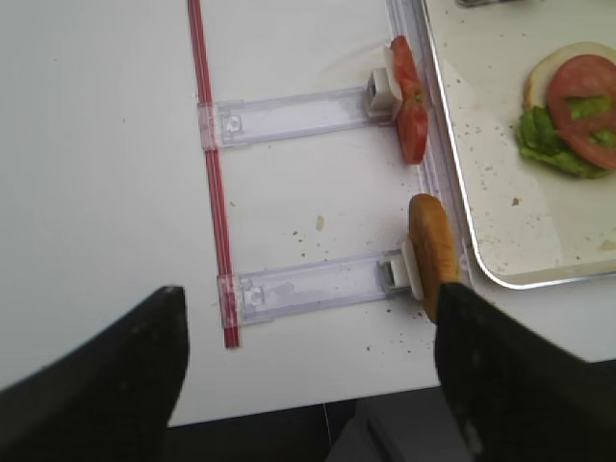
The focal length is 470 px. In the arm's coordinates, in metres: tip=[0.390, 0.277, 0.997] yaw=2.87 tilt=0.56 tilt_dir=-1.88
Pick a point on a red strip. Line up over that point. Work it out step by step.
Red strip: pixel (213, 158)
Spot straight below the gripper: (302, 303)
Error right in the picture ≈ -0.070 m
Error up in the picture ≈ 0.114 m
Picture right, in the arm's axes = (cos(yaw), sin(yaw)) = (cos(2.87), sin(2.87)) = (-0.963, 0.268)
Picture up, in the arm's axes = (-sin(yaw), cos(yaw)) = (-0.268, -0.963)
Move = error right · picture right + error up · picture up = -0.070 · (-0.963, 0.268) + 0.114 · (-0.268, -0.963) = (0.037, -0.129) m
Goal = tip + move = (0.390, 0.277) + (0.037, -0.129) = (0.427, 0.148) m
Distance to move = √(0.037² + (-0.129)²) = 0.134 m
Lined up before moving (within 0.02 m)? 0.134 ≥ 0.02, so no
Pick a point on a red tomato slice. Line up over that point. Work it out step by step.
Red tomato slice: pixel (587, 76)
Spot straight below the gripper: (302, 303)
Error right in the picture ≈ 0.215 m
Error up in the picture ≈ 0.166 m
Picture right, in the arm's axes = (cos(yaw), sin(yaw)) = (cos(2.87), sin(2.87)) = (-0.963, 0.268)
Picture up, in the arm's axes = (-sin(yaw), cos(yaw)) = (-0.268, -0.963)
Move = error right · picture right + error up · picture up = 0.215 · (-0.963, 0.268) + 0.166 · (-0.268, -0.963) = (-0.252, -0.102) m
Goal = tip + move = (0.390, 0.277) + (-0.252, -0.102) = (0.138, 0.175) m
Distance to move = √((-0.252)² + (-0.102)²) = 0.272 m
Lined up before moving (within 0.02 m)? 0.272 ≥ 0.02, so no
